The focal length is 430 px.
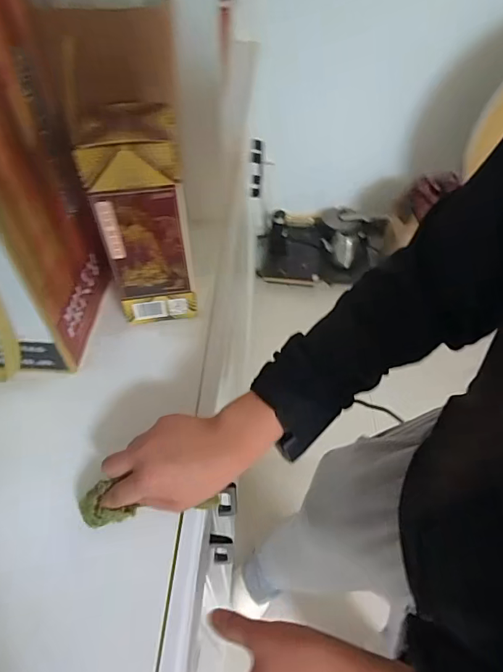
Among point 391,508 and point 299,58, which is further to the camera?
point 299,58

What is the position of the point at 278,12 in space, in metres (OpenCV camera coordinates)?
(0.084, -1.010, 1.298)

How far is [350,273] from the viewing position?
1.76 meters

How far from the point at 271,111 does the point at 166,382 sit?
151.0 centimetres

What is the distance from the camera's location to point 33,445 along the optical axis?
0.43 m

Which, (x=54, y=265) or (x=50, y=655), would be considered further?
(x=54, y=265)

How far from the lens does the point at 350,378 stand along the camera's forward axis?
0.38 metres

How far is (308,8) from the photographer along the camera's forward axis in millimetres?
1333

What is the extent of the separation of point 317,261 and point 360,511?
140.1 centimetres

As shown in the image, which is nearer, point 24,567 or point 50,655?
point 50,655

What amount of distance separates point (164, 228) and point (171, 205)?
0.086ft

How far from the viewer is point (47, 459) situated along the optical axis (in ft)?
1.42

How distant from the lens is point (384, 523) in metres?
0.43

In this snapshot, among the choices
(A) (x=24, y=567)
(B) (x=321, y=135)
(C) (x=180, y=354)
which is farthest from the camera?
(B) (x=321, y=135)

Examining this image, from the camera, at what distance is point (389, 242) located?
68.92 inches

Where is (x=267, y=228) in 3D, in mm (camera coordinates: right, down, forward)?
(72, -478, 1858)

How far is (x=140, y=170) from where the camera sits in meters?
0.37

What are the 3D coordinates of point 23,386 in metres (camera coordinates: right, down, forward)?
(-0.238, 0.051, 0.453)

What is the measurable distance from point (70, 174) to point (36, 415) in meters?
0.25

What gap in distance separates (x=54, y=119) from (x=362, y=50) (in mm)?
1566

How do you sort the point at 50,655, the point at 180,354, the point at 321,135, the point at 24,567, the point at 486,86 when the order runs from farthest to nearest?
the point at 321,135
the point at 486,86
the point at 180,354
the point at 24,567
the point at 50,655

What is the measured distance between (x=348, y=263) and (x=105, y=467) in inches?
60.45

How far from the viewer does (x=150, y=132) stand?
0.37 meters
